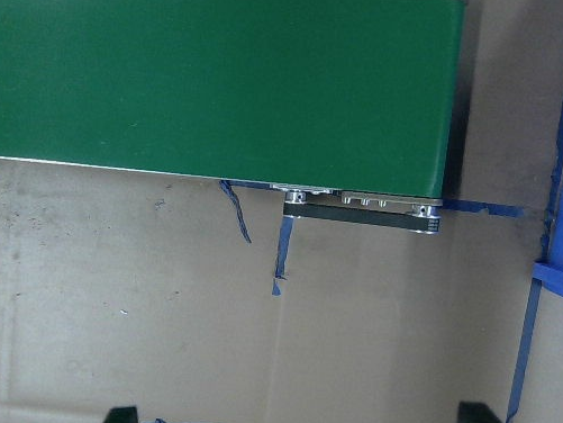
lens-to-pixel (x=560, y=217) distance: 486 mm
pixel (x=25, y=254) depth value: 473 mm
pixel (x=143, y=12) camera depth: 394 mm
